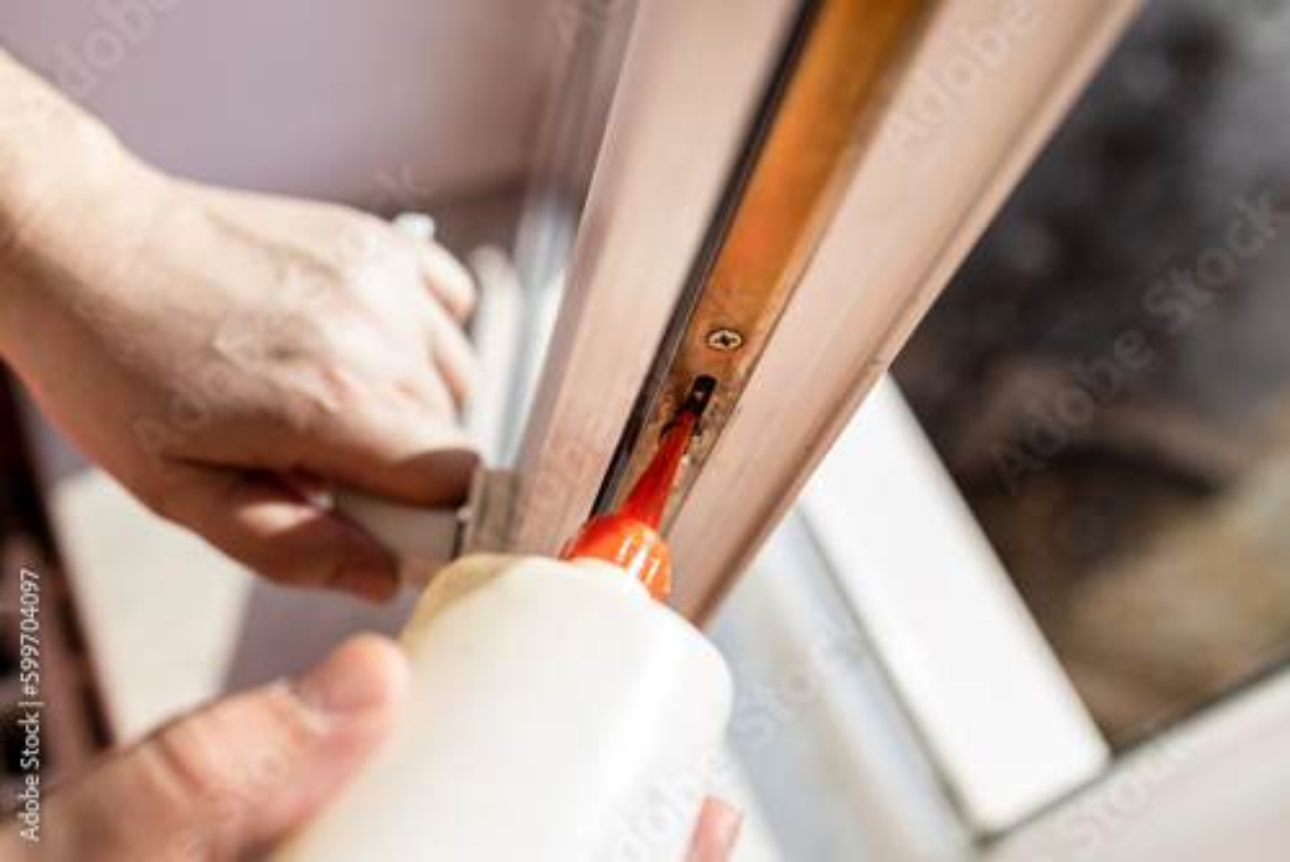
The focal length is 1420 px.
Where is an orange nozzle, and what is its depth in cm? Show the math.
Location: (643, 507)
Opposite edges: (615, 563), (708, 378)
Apparent size = √((708 − 615)² + (563 − 378)²) = 207 px
Physical size ≈ 4.2 cm
Distance from the camera = focal length × physical size / apparent size = 1420 × 4.2 / 207 = 28.8 cm
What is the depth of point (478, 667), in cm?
25.5
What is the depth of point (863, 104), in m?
0.24
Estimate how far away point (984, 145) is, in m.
0.24
